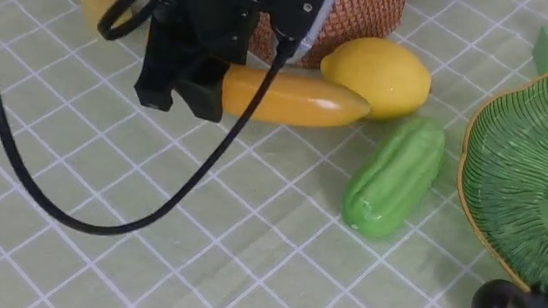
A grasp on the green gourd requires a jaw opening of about two inches.
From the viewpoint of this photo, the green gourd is twenty-two inches away.
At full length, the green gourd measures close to four inches.
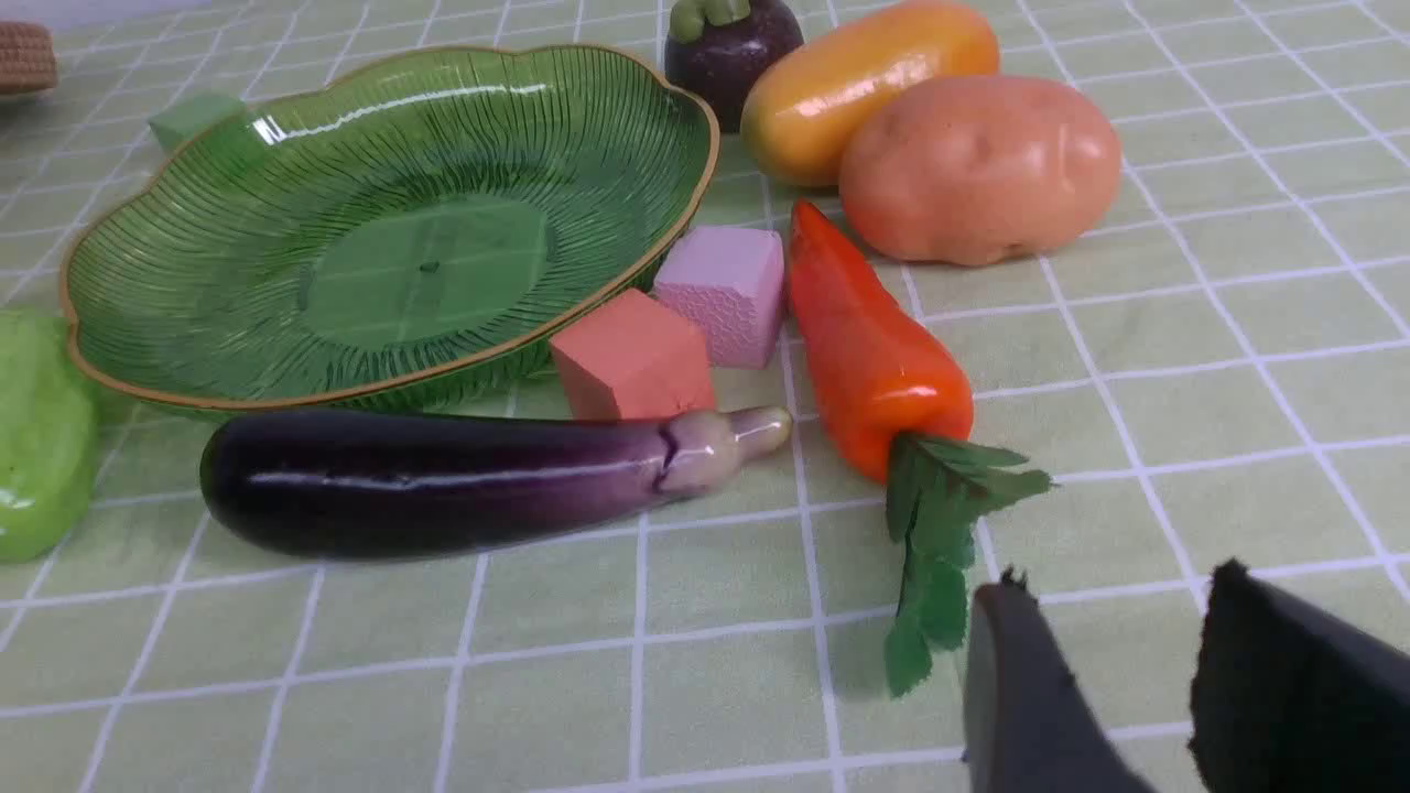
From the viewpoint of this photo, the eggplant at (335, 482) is eleven inches away.
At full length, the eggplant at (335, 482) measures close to six inches.
